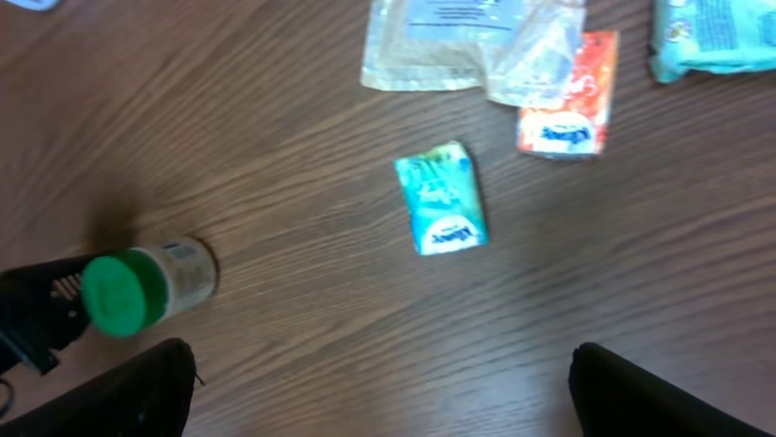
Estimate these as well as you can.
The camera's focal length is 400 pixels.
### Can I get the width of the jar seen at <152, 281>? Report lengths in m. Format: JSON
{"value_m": 0.062}

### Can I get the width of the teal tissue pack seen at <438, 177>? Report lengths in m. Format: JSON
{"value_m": 0.050}

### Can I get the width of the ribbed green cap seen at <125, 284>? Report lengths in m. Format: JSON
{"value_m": 0.066}

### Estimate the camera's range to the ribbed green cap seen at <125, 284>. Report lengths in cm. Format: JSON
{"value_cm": 30.6}

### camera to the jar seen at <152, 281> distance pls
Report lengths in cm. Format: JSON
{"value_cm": 31.3}

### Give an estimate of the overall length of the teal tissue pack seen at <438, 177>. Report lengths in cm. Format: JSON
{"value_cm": 7.2}

